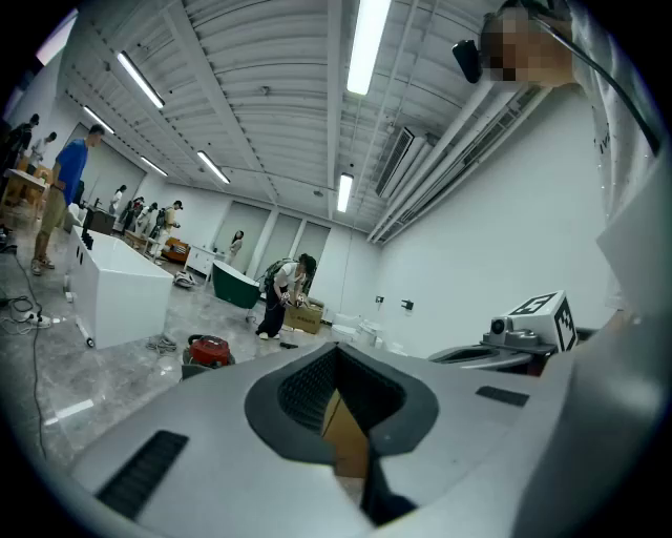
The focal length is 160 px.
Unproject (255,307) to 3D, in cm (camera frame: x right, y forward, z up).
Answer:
(-175.5, 328.0, -89.9)

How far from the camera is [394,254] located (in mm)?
3206

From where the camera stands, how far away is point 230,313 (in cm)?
230.7

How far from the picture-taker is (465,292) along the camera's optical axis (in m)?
1.105

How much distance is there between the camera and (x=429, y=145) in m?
1.261

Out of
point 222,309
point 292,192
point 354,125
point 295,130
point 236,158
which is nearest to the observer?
point 354,125

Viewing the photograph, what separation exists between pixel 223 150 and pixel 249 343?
148.55 inches

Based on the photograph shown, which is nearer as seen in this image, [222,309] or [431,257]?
[431,257]

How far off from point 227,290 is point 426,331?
3.320m

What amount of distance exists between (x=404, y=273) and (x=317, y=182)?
8.079ft

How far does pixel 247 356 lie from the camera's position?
54.44 inches

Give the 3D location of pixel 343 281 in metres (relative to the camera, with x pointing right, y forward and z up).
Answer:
(0.248, 4.102, -0.363)

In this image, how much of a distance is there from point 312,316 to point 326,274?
1.443 m

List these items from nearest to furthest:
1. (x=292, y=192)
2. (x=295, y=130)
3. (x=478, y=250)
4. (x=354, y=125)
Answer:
(x=478, y=250), (x=354, y=125), (x=295, y=130), (x=292, y=192)

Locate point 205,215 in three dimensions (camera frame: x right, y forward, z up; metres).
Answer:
(-4.157, 4.161, 1.654)

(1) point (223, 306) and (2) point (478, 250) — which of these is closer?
(2) point (478, 250)

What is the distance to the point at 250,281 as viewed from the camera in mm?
3101

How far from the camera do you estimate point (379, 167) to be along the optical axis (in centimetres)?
215.3

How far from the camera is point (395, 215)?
269.5 cm

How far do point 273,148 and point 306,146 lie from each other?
67.9 cm

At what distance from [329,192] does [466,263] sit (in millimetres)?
2644

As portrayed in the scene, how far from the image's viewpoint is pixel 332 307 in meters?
3.957
